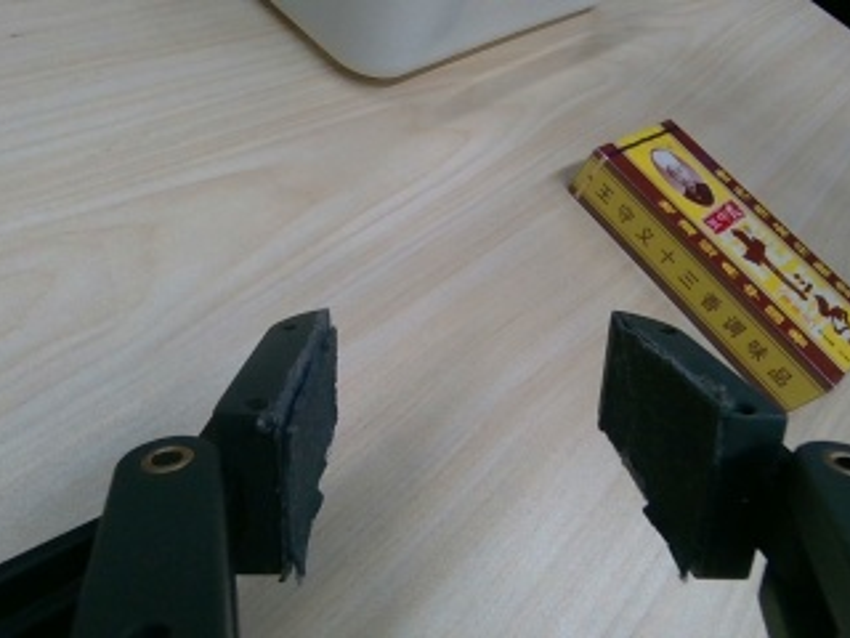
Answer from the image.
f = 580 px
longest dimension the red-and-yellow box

11.7 cm.

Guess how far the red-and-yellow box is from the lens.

20.6 cm.

